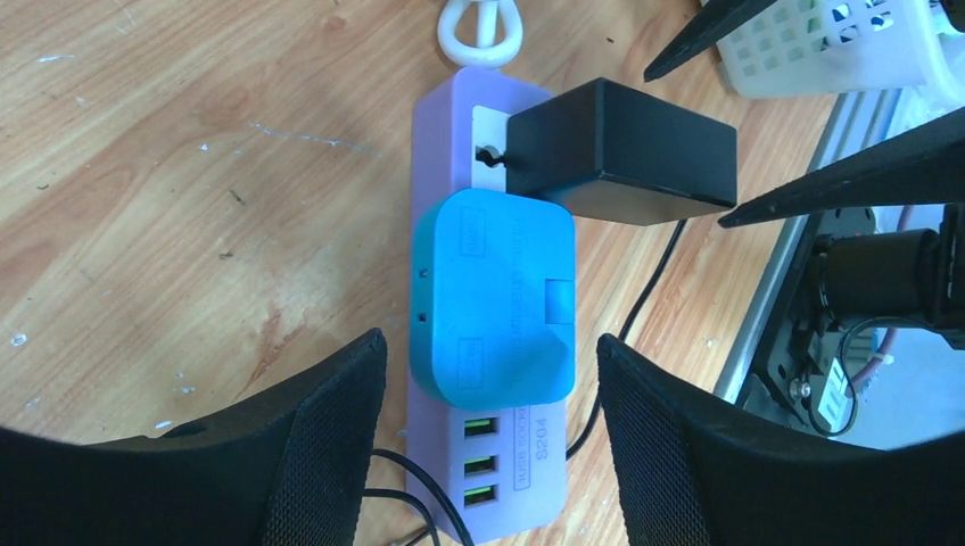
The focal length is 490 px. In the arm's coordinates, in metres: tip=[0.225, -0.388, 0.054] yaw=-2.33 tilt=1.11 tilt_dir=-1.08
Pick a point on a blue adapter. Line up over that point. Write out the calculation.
Blue adapter: pixel (494, 245)
Spot straight below the gripper: (488, 339)
Gap right in the picture ~ -0.003 m
Gap up in the picture ~ 0.028 m
Picture right, in the arm's axes = (cos(yaw), sin(yaw)) = (cos(-2.33), sin(-2.33)) = (-0.688, -0.725)
Picture up, in the arm's axes = (-sin(yaw), cos(yaw)) = (0.725, -0.688)
Move = gap right * picture right + gap up * picture up = -0.003 * (-0.688, -0.725) + 0.028 * (0.725, -0.688) = (0.022, -0.017) m
Target = tip + move = (0.225, -0.388) + (0.022, -0.017) = (0.247, -0.405) m
Length of the move = sqrt(0.022**2 + (-0.017)**2) = 0.028 m
Lined up before the move (within 0.02 m)? 0.028 >= 0.02, so no
